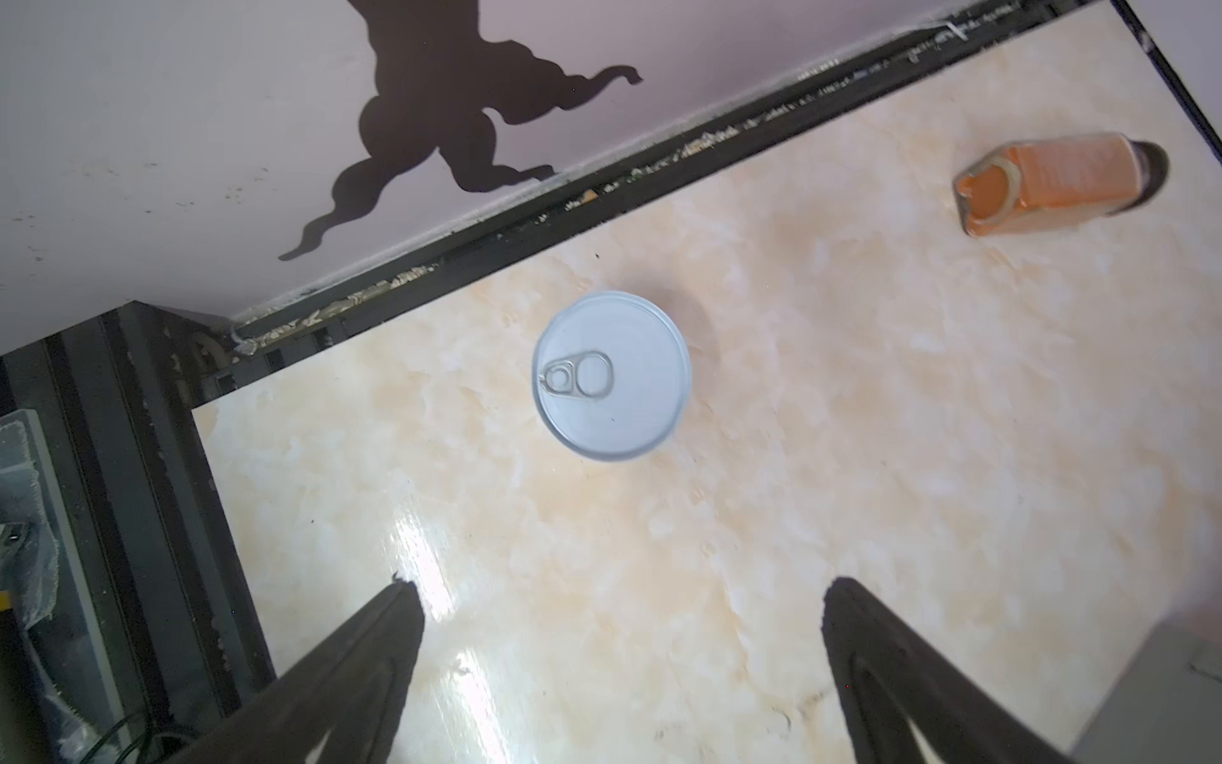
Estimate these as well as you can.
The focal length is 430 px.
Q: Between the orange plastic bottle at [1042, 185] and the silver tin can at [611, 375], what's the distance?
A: approx. 28.1 cm
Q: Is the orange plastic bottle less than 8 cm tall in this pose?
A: yes
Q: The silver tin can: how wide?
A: approx. 7.4 cm
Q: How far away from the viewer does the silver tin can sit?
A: approx. 19.8 cm
